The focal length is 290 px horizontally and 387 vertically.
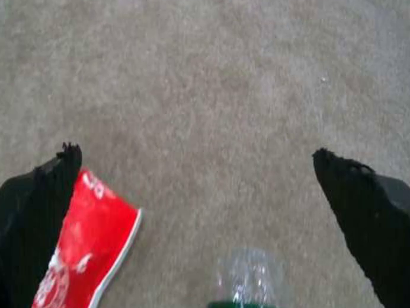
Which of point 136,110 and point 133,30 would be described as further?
point 133,30

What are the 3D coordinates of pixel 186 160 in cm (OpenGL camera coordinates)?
(-2.1, -0.5, -31.2)

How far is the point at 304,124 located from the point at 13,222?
1.193ft

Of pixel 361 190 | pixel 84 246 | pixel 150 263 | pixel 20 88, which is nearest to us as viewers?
pixel 361 190

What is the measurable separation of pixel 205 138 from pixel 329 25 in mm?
314

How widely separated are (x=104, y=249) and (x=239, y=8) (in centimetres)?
36.3

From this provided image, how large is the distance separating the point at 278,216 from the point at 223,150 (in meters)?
0.08

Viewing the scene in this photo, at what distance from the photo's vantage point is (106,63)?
345 millimetres

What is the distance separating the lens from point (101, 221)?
22.4cm

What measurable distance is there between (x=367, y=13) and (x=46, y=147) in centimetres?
57.1

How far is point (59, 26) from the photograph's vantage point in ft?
1.16

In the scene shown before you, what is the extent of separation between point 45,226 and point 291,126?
334 millimetres

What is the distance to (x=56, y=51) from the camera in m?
0.33

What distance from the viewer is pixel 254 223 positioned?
0.30 meters

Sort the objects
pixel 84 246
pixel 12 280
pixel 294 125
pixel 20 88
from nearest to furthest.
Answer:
1. pixel 12 280
2. pixel 84 246
3. pixel 20 88
4. pixel 294 125

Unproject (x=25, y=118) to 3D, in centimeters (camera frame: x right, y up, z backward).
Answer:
(-18.7, 2.8, -28.2)

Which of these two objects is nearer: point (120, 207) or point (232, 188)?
point (120, 207)

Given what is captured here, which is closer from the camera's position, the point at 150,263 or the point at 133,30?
the point at 150,263

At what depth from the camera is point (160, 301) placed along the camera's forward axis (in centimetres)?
24.1

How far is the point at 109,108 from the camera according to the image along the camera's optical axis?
317mm

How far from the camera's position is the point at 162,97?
34.4cm

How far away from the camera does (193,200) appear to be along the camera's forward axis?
0.958ft

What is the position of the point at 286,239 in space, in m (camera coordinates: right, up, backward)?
(0.082, -0.065, -0.302)
